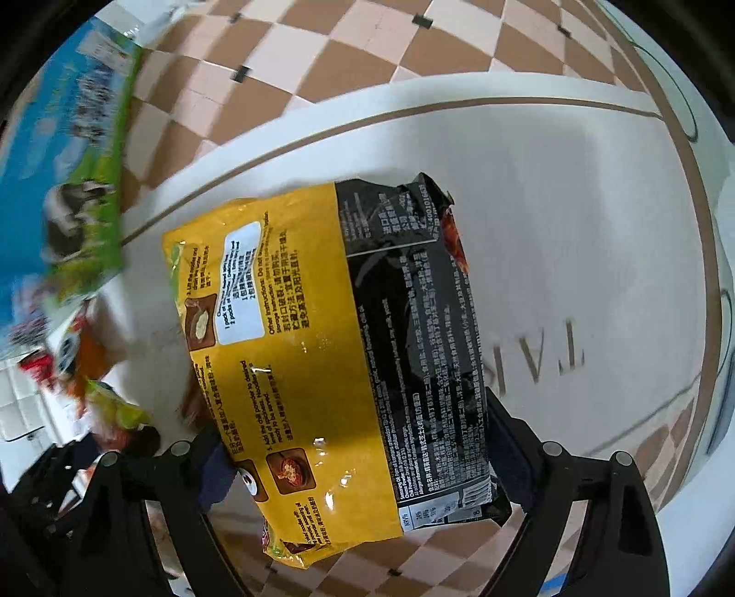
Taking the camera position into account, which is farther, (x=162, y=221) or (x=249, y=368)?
(x=162, y=221)

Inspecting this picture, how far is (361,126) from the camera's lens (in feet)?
0.37

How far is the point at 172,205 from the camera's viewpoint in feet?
0.42

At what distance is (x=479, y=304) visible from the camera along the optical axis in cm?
11.9

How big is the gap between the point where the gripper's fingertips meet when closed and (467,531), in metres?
0.13

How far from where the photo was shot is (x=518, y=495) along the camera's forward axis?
0.06 m

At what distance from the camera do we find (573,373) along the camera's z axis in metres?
0.12

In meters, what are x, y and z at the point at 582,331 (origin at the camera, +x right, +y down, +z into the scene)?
(0.112, 0.010, 0.114)

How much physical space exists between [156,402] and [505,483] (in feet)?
0.66

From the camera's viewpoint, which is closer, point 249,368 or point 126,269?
point 249,368

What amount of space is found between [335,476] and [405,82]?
17.3cm

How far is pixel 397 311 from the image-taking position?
8.1 cm

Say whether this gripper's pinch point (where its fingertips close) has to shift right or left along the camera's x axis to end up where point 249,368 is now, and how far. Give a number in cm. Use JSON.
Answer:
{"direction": "left", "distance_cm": 3.5}

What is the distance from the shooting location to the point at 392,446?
8.0 centimetres

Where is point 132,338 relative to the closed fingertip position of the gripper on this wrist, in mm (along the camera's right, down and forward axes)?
(-158, -19, 14)

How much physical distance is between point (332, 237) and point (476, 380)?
0.06 metres

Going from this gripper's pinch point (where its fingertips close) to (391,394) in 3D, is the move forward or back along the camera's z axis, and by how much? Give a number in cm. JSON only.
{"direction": "back", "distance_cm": 4.9}

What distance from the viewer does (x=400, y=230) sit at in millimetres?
83

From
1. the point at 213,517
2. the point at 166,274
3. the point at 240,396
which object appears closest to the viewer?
the point at 240,396

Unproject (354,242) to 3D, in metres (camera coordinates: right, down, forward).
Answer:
(-0.003, -0.021, 0.082)

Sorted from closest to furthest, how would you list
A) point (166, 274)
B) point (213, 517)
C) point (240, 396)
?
1. point (240, 396)
2. point (166, 274)
3. point (213, 517)

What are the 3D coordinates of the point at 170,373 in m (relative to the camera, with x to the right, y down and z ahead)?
(-0.119, 0.037, 0.142)

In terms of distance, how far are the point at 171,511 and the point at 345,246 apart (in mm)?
86

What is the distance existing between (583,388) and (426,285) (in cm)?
12.0

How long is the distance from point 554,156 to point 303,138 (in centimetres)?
12.7

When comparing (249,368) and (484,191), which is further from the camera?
(484,191)

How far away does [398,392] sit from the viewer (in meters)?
0.08
